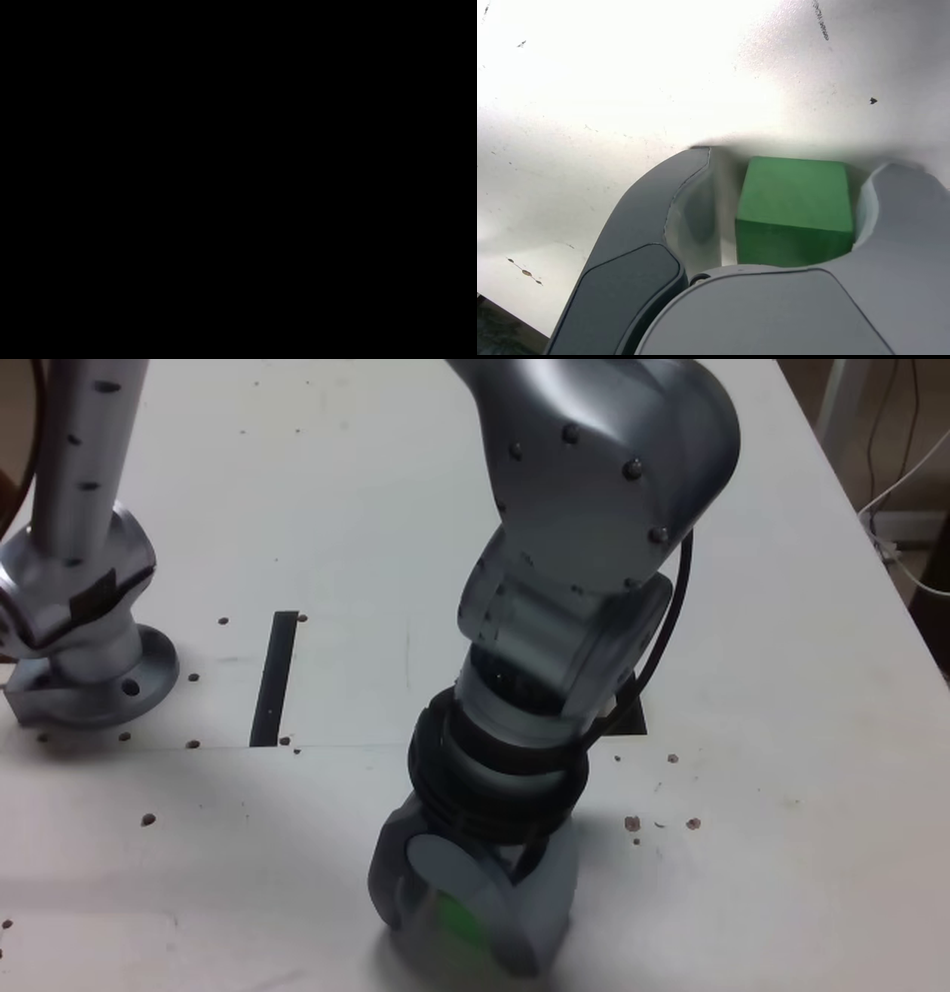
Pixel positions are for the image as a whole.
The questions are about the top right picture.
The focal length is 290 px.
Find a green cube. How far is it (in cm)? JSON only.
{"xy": [794, 199], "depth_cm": 10.5}
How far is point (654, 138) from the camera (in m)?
0.139
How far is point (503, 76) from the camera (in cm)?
13.9
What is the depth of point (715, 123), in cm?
12.5
